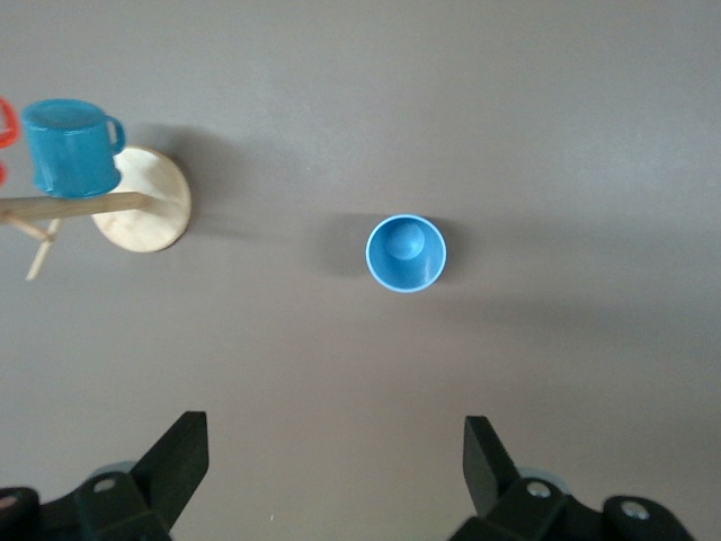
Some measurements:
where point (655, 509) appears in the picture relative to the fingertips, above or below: below
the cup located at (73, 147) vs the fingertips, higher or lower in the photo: higher
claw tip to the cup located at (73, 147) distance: 38.1 centimetres
